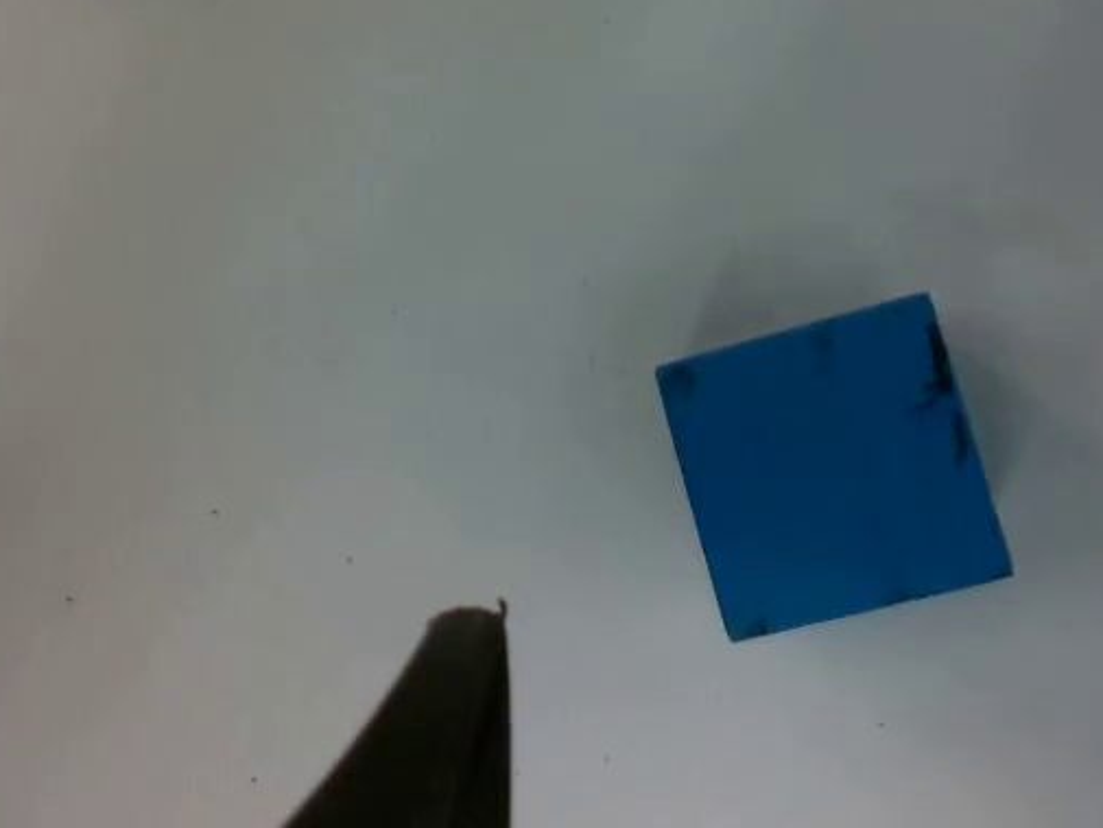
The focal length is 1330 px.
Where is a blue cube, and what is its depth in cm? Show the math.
Location: (835, 483)
Endpoints: (794, 330), (871, 608)
Apparent span = √((871 - 794)² + (608 - 330)²) = 288 px
Actual span ≈ 4.9 cm
Depth = focal length × actual span / apparent span = 1330 × 4.9 / 288 = 22.6 cm
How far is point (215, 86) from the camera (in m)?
0.31
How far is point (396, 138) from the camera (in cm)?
29.8
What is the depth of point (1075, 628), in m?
0.26
